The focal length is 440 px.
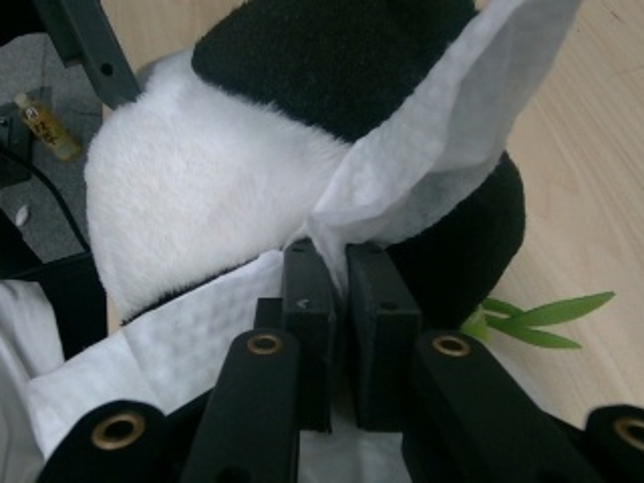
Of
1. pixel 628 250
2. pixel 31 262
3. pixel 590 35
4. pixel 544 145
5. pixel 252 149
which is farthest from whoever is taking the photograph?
pixel 31 262

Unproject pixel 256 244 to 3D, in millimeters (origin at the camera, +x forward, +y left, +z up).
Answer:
(119, 18, -1)

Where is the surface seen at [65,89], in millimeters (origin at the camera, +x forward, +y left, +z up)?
(1270, 783, 465)

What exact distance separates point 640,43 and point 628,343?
19.3cm

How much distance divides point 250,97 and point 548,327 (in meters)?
0.17

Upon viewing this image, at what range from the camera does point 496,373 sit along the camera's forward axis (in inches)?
2.52

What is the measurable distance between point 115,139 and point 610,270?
22.4cm

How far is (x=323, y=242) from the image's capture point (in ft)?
0.34

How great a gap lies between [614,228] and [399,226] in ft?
0.59

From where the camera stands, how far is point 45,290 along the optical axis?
397 mm

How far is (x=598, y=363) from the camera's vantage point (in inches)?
7.85

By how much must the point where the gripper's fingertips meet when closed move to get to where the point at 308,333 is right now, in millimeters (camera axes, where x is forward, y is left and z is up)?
(-38, 2, -9)

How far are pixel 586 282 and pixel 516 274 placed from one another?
0.03 metres

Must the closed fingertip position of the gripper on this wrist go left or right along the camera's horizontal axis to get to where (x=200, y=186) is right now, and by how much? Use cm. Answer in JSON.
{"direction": "left", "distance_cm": 3.7}

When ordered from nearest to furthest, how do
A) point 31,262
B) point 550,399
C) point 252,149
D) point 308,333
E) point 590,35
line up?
1. point 308,333
2. point 252,149
3. point 550,399
4. point 590,35
5. point 31,262

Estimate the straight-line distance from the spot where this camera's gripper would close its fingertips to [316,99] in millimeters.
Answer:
50

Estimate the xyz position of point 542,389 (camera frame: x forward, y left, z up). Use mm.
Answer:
(196, -95, -64)

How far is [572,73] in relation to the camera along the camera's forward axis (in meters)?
0.28

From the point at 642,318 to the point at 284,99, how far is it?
18.9 centimetres

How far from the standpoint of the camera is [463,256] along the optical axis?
0.11 metres

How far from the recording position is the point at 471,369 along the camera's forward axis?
0.07 m

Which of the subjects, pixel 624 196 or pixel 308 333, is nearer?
pixel 308 333

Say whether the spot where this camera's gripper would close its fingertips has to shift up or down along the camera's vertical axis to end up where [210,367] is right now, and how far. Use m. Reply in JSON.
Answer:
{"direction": "down", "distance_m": 0.023}

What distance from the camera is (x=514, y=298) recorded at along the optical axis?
21.5cm

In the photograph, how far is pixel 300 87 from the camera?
129 mm

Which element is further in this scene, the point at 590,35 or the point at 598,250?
the point at 590,35

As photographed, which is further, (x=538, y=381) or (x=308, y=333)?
(x=538, y=381)
